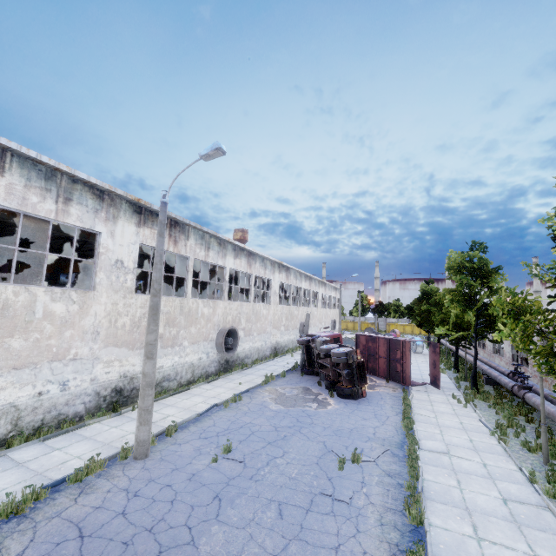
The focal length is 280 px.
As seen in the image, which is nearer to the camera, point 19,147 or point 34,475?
point 34,475

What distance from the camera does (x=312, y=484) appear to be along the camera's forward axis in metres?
7.96

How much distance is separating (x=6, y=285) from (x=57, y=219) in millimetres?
2963

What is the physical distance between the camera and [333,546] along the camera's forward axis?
5895 millimetres

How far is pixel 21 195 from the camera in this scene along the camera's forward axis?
32.0 ft

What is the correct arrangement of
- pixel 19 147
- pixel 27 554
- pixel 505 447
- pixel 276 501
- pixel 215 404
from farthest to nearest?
pixel 215 404 > pixel 505 447 > pixel 19 147 > pixel 276 501 > pixel 27 554

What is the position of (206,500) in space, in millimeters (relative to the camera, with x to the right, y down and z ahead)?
(-1833, 5699, 7109)

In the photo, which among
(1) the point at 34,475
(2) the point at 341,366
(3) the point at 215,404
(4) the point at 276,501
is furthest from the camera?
(2) the point at 341,366

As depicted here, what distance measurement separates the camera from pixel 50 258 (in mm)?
23891

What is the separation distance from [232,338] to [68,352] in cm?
1173

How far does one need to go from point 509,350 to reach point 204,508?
29.5 meters

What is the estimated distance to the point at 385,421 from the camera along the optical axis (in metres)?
12.8

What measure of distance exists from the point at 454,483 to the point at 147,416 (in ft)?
31.7

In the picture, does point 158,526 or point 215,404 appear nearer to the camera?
point 158,526

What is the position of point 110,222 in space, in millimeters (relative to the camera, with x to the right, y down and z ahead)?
(-7689, -2536, 12781)

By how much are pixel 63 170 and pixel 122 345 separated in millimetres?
7810

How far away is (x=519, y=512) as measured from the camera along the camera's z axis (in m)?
7.13

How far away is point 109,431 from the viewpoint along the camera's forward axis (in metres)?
10.7

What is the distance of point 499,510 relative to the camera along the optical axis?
7.20m

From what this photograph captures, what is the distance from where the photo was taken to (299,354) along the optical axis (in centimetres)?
3162

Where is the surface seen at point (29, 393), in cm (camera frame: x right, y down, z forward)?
(-888, 415, 995)

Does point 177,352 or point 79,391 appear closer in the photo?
point 79,391

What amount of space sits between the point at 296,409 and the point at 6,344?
11.9 meters
